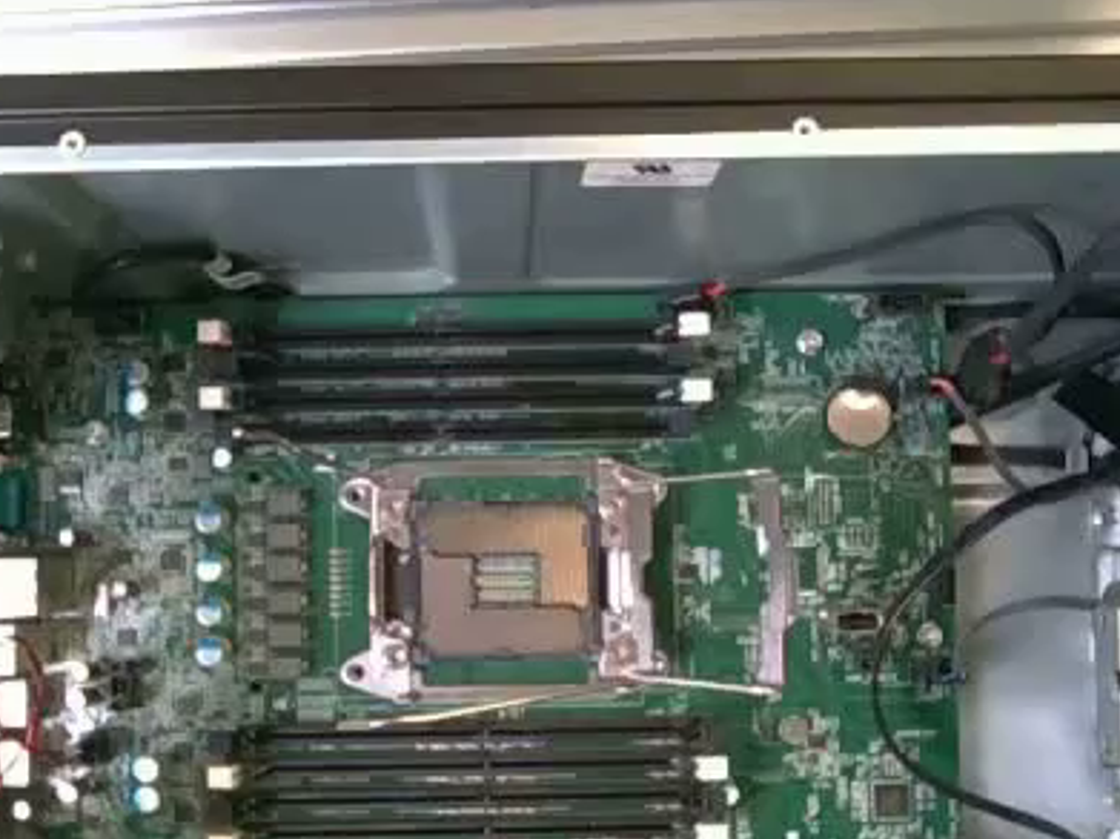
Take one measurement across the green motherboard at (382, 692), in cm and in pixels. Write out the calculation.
True size ≈ 25.9 cm
Endpoints: (52, 721), (868, 651)
Size in pixels = √((868 − 52)² + (721 − 651)²) = 819 px
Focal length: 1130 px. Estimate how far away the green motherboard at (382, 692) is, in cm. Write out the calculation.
Depth = focal length × true size ÷ size in pixels = 1130 × 25.9 ÷ 819 = 35.7 cm
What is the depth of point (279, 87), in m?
0.21
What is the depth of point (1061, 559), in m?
0.37
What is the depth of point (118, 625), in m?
0.36
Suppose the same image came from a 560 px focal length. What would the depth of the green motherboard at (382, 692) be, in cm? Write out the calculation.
Depth = focal length × true size ÷ size in pixels = 560 × 25.9 ÷ 819 = 17.7 cm
